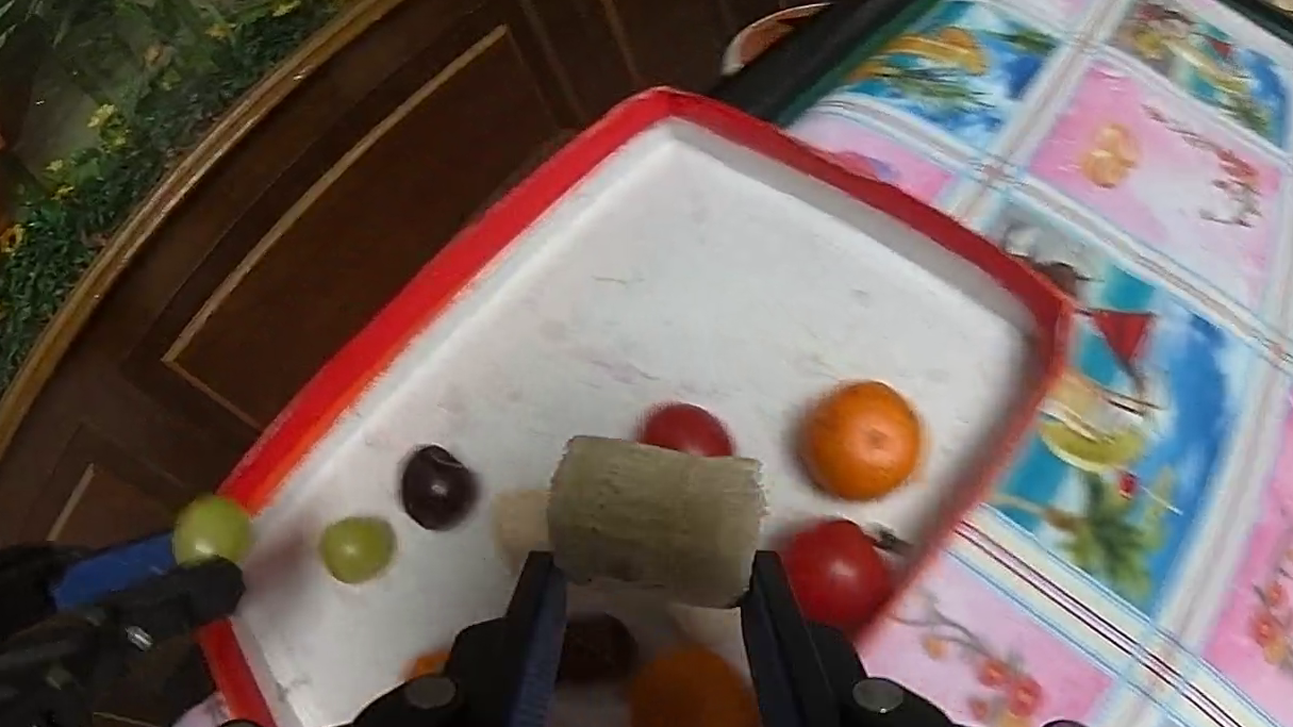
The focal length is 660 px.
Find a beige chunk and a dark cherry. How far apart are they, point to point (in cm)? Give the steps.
Beige chunk: at (634, 515), depth: about 11.6 cm
Dark cherry: at (440, 492), depth: about 20.9 cm
Offset in the image plane: about 6.7 cm
Depth offset = 20.9 - 11.6 = 9.3 cm
Total distance = sqrt(offset in the image plane^2 + depth offset^2) = sqrt(6.7^2 + 9.3^2) = 11.5 cm
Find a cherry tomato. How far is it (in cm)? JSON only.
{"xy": [842, 582], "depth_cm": 16.3}
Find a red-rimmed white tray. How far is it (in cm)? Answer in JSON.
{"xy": [694, 255], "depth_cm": 25.4}
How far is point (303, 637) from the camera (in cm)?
21.9
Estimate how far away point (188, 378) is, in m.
0.727
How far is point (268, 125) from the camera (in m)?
0.657
